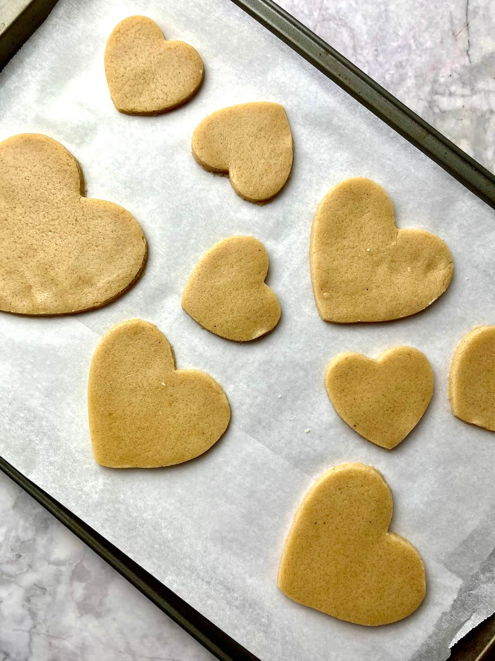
the depth at the raw cookie dough at [351, 550] (cm)? Leave out the unit. Answer: 43.0
In this picture, how far from the camera is pixel [301, 333] (cm)? Leave out the unit. Answer: 44.6
Is pixel [262, 497] nearer than 30cm to the camera or not? True or false? Answer: false
How far away from the viewer does pixel [459, 418] sit (cm)? Leave out the unit. Answer: 44.2
